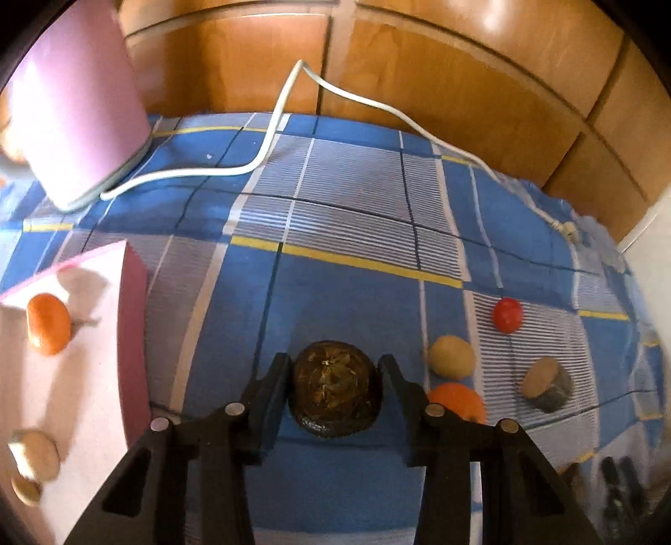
**Question:** So which is further, the cut grey-brown fruit located at (545, 384) or the dark brown wrinkled fruit located at (336, 394)?
**Answer:** My answer is the cut grey-brown fruit.

**Question:** camera distance: the tan round fruit located at (452, 357) less than the blue checked bedspread located at (344, 218)?
**Answer:** yes

**Question:** What's the depth of the red tomato located at (508, 315) in this frame, in cm?
**Answer:** 14.4 cm, roughly.

**Question:** From the camera, how far is the point at (506, 323), in cm?
**Answer:** Roughly 14.5 cm.

**Question:** Give me the depth of the point at (154, 306). [cm]
**Answer:** Maybe 12.2 cm.

